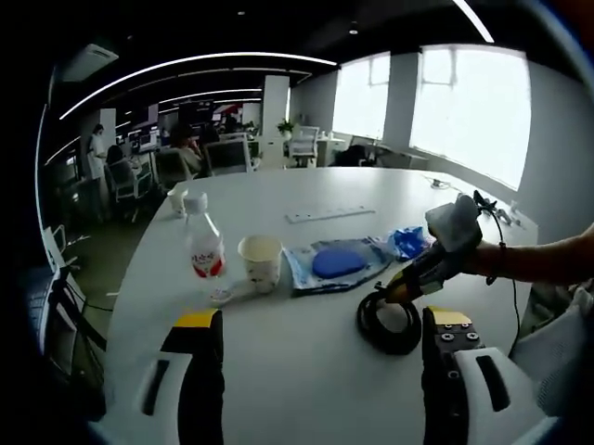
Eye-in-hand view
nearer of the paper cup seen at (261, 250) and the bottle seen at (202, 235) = The bottle
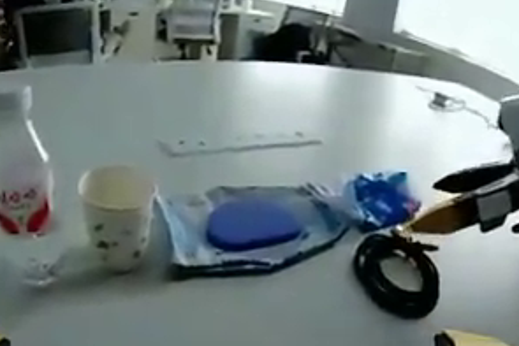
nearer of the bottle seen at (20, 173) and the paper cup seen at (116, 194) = The bottle
